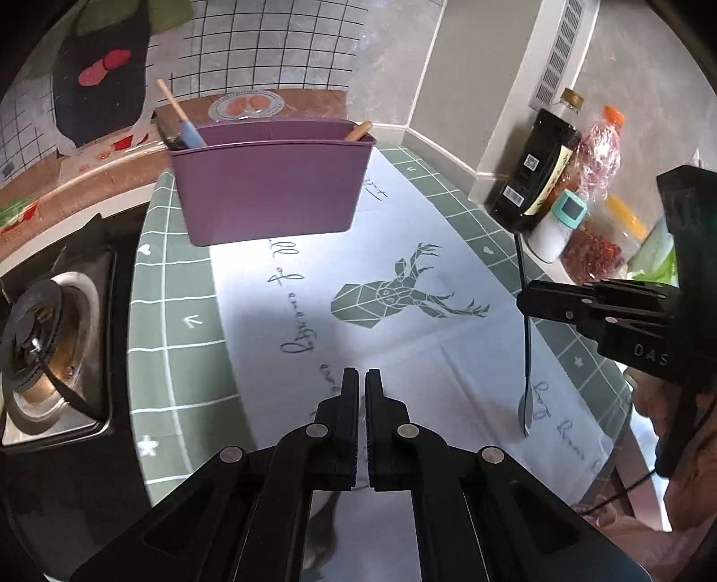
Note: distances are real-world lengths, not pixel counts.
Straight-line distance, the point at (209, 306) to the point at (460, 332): 8.8 in.
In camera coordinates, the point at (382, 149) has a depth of 17.7 in.
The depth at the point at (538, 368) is 9.2 in.
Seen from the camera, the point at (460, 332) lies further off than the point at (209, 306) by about 1.4 in.
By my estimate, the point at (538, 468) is 6.6 in from the camera.
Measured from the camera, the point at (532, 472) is 6.5 in away.
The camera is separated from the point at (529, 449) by 7.0 in.
